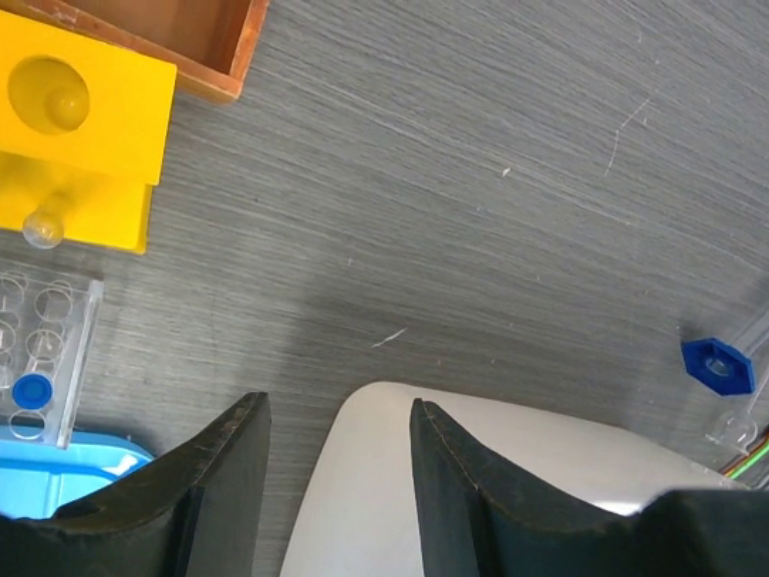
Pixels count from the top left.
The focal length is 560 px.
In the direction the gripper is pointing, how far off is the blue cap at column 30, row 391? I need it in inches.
Counting only the direction the gripper points, the blue cap at column 30, row 391 is ahead of the jaw tips by 1.2 in.
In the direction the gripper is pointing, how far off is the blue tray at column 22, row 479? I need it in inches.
Counting only the direction the gripper points, the blue tray at column 22, row 479 is ahead of the jaw tips by 1.7 in.
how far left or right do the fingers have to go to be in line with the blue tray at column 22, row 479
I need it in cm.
To line the gripper up with the blue tray at column 22, row 479, it needs to move 16.3 cm to the left.
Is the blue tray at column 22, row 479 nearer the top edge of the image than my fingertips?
No.
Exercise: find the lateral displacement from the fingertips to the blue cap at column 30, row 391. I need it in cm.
The lateral shift required before the jaws line up with the blue cap at column 30, row 391 is 11.1 cm to the left.
